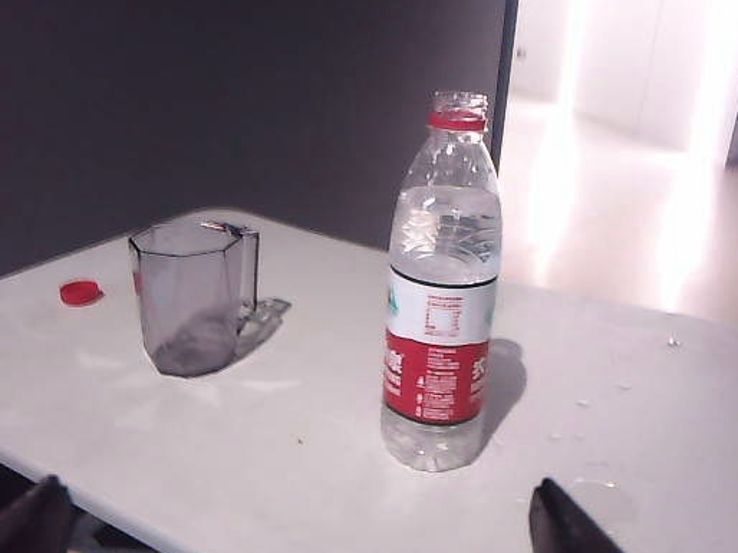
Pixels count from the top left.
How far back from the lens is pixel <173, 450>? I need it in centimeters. ~41.8 centimeters.
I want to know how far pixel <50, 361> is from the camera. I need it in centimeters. ~51.1 centimeters.
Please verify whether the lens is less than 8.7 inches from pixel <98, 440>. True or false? False.
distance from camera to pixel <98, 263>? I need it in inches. ~27.3 inches.
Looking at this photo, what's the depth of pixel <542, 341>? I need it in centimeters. ~57.3 centimeters.
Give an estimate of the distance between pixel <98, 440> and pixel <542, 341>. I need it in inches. ~14.2 inches.
